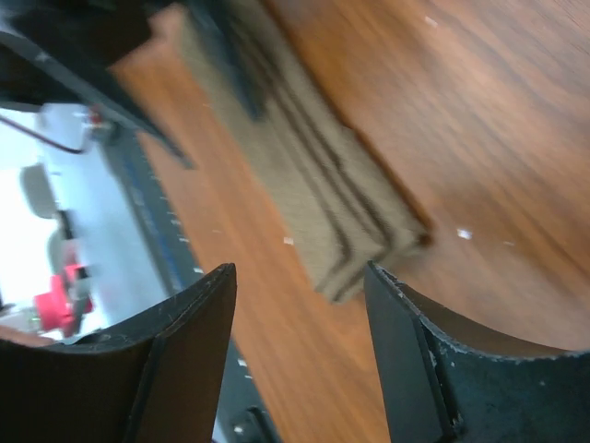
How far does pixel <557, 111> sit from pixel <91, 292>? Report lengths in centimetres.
94.9 centimetres.
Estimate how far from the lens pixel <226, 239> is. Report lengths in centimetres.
36.0 centimetres.
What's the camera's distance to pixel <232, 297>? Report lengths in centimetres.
14.2 centimetres.
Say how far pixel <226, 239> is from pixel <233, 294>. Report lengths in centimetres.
22.0 centimetres.
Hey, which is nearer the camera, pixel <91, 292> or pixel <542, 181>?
Pixel <542, 181>.
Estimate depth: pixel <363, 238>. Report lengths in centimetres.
19.7 centimetres.
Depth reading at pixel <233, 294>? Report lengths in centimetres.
14.5 centimetres.
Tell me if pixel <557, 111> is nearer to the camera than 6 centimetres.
Nope.
